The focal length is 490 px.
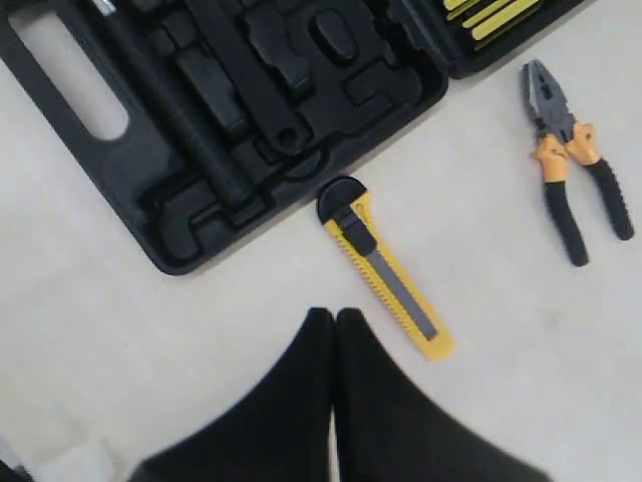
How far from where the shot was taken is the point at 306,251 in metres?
0.332

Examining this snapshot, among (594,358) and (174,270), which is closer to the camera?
(174,270)

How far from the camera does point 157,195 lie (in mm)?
303

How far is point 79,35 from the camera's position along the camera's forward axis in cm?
27.7

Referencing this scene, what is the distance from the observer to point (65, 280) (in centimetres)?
30.3

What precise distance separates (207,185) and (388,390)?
0.253 m

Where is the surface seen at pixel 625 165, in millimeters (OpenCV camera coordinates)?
(233, -43, 382)

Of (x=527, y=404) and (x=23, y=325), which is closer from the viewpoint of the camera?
(x=23, y=325)

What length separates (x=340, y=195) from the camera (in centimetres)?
32.7

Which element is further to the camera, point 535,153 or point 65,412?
point 535,153

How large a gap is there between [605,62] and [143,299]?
1.223ft

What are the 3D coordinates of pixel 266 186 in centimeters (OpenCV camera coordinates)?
(-3.3, -2.2, 30.8)

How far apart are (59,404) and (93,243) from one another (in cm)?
9.9

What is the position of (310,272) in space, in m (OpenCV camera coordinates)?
(-0.006, 0.035, 0.333)

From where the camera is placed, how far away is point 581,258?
14.36 inches

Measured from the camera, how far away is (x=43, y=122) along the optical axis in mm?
300

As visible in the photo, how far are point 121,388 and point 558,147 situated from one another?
1.091 feet

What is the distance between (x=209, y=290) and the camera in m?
0.320

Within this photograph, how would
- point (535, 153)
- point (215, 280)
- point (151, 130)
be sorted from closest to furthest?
point (151, 130)
point (215, 280)
point (535, 153)

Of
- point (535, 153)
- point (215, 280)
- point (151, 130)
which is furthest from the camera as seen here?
point (535, 153)

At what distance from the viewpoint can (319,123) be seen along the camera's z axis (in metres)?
0.325

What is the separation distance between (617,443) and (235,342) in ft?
0.997

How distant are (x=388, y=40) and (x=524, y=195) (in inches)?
5.86
